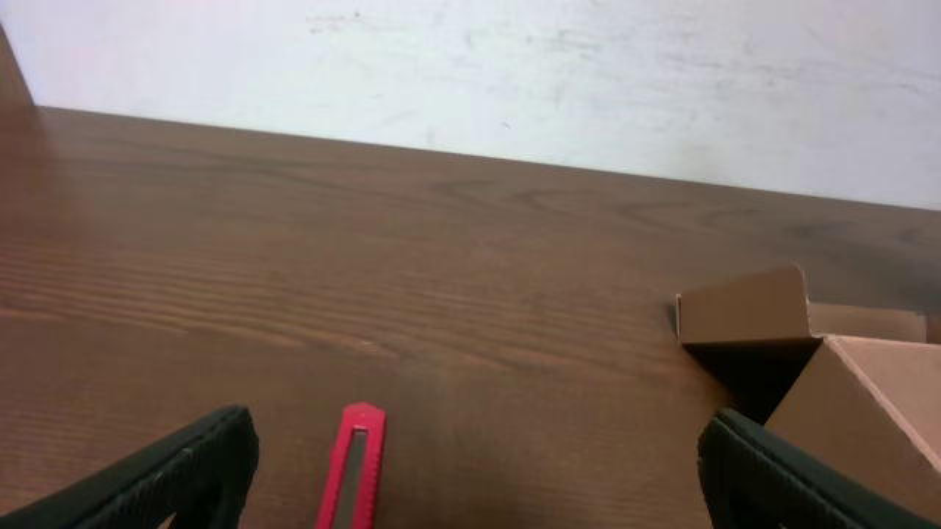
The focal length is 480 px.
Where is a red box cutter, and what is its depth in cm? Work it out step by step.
Position in the image: (347, 504)
Opposite edges: (331, 464), (377, 471)
Size in pixels = sqrt((377 - 331)^2 + (471 - 464)^2) = 47 px
Real size ≈ 2.4 cm
Distance = focal length * real size / size in pixels = 480 * 2.4 / 47 = 24.5 cm
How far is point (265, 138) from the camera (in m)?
0.572
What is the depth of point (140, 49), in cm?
53.8
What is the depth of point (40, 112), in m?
0.570
